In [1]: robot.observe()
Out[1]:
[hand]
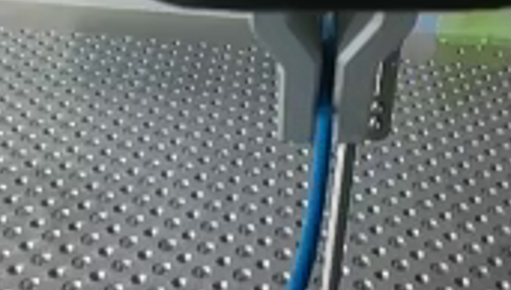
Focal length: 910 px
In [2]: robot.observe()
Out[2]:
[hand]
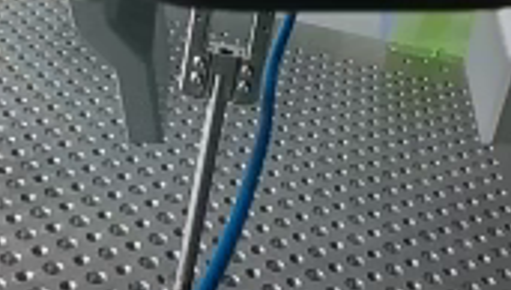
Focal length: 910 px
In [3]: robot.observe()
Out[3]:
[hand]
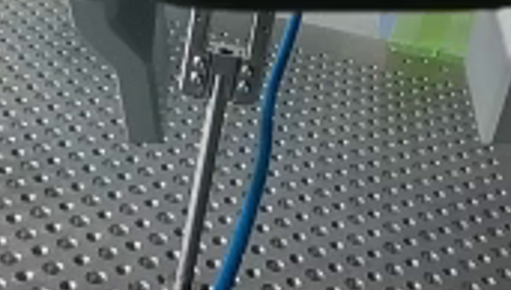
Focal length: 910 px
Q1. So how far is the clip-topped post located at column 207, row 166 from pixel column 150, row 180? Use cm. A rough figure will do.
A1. Roughly 13 cm

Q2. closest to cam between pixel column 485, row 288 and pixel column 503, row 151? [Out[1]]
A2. Pixel column 485, row 288

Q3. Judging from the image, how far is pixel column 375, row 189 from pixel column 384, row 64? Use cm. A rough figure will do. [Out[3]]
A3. Roughly 21 cm

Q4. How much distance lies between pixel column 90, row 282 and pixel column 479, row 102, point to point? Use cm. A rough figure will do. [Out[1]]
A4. Roughly 33 cm

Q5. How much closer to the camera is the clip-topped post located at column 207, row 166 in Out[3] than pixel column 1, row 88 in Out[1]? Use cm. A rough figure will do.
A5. 24 cm

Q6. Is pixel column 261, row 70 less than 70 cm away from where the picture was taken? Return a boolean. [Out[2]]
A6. True

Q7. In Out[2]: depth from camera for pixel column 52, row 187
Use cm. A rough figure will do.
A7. Roughly 48 cm

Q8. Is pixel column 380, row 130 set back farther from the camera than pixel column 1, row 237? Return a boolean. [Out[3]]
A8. True

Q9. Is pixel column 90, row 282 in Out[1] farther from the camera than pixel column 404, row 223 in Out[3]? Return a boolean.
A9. False

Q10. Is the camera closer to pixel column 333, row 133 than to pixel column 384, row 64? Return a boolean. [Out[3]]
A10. True

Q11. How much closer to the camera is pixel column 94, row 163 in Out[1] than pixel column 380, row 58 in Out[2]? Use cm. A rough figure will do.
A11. 19 cm

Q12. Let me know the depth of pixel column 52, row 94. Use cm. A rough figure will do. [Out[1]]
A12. Roughly 62 cm

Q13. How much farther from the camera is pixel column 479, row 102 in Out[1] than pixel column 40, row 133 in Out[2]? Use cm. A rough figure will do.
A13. 13 cm

